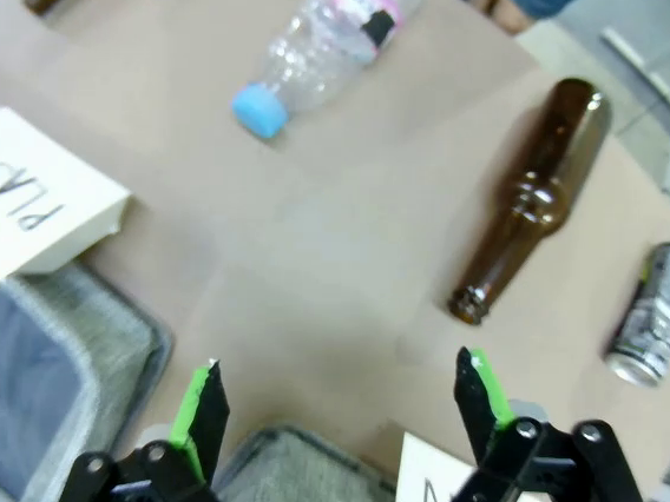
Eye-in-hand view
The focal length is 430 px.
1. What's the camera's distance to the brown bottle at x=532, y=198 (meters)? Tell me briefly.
The brown bottle at x=532, y=198 is at a depth of 0.241 m.
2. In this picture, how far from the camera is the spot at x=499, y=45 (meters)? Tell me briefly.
In camera coordinates, the spot at x=499, y=45 has a depth of 0.301 m.
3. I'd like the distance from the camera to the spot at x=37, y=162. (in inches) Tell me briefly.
The depth of the spot at x=37, y=162 is 7.8 in.
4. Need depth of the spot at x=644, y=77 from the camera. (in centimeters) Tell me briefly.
In this image, the depth of the spot at x=644, y=77 is roughly 125.5 cm.
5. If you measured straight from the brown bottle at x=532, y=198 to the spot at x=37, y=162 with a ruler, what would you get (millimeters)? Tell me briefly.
Between the brown bottle at x=532, y=198 and the spot at x=37, y=162, the distance is 291 mm.
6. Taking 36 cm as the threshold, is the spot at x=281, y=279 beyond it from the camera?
Nope
